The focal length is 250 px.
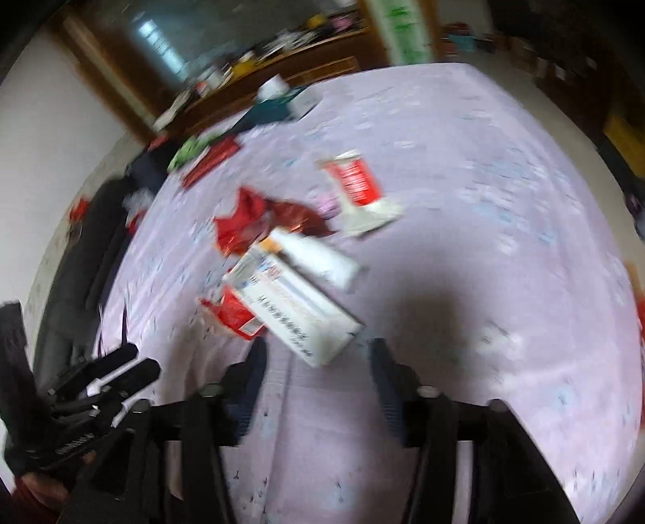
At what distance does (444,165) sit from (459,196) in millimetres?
55

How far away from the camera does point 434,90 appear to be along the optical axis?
0.37 meters

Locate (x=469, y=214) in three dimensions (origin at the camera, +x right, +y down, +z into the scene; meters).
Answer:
(0.145, -0.049, 0.213)

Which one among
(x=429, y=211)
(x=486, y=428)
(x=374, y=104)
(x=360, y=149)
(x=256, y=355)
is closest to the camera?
(x=486, y=428)

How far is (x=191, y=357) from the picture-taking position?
0.820 ft

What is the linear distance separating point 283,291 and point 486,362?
17.8cm

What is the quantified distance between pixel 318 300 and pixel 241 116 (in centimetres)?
69.9

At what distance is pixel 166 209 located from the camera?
1.627 ft

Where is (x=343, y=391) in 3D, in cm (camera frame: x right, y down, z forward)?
(1.7, 10.1, 17.6)

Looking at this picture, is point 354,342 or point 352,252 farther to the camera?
point 352,252

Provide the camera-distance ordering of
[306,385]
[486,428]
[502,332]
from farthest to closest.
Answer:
[306,385] > [502,332] > [486,428]

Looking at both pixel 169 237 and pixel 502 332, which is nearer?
pixel 502 332

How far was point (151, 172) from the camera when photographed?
1.08 m

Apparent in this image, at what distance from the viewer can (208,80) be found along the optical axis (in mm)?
880

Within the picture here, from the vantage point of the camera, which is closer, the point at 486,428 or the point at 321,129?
the point at 486,428

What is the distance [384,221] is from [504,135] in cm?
24.2

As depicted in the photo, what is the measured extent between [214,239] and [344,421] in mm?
300

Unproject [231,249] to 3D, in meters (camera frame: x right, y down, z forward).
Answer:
(-0.098, -0.014, 0.255)

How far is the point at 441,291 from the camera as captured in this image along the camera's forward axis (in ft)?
0.62

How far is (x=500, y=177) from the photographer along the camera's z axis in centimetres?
21.9

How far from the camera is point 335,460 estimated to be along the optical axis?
0.15 meters

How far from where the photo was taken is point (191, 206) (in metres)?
0.44

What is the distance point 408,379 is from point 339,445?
122 millimetres
